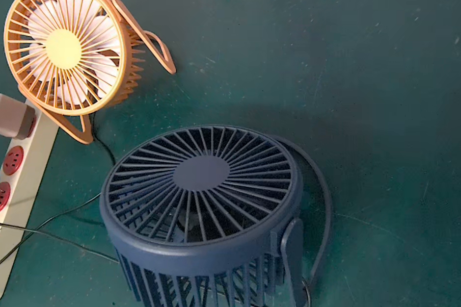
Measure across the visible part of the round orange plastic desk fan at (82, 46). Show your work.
True size ≈ 14.1 cm
Edges: (29, 100), (124, 5)
Apparent size = √((124 − 29)² + (100 − 5)²) = 134 px
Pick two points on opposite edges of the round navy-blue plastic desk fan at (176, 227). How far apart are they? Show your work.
True size ≈ 11.2 cm
Edges: (107, 232), (301, 219)
Apparent size = √((301 − 107)² + (232 − 219)²) = 194 px
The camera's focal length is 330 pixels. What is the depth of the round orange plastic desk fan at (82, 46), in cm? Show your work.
Distance from the camera = focal length × true size / apparent size = 330 × 14.1 / 134 = 34.7 cm
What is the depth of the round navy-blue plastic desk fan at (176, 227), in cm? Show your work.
Distance from the camera = focal length × true size / apparent size = 330 × 11.2 / 194 = 19.1 cm
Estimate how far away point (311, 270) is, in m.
0.257
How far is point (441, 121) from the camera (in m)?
0.259
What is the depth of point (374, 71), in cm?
29.7
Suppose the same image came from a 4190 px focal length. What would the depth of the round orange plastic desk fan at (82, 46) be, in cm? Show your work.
Distance from the camera = focal length × true size / apparent size = 4190 × 14.1 / 134 = 440.9 cm
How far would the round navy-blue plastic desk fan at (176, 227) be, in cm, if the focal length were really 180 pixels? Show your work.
Distance from the camera = focal length × true size / apparent size = 180 × 11.2 / 194 = 10.4 cm
